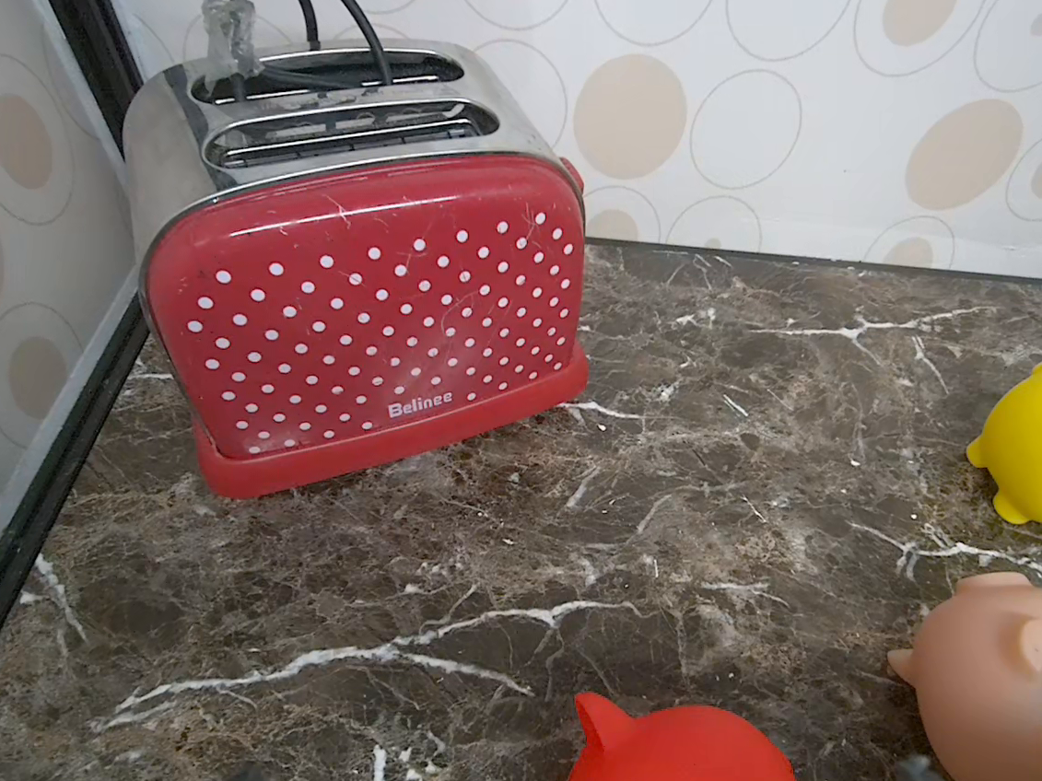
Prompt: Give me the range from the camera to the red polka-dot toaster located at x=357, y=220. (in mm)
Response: 307 mm

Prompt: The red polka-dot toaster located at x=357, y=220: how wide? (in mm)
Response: 234 mm

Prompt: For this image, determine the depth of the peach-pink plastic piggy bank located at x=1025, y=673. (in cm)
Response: 30.3 cm

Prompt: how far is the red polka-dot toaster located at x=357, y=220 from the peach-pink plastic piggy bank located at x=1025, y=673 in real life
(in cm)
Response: 39.0 cm

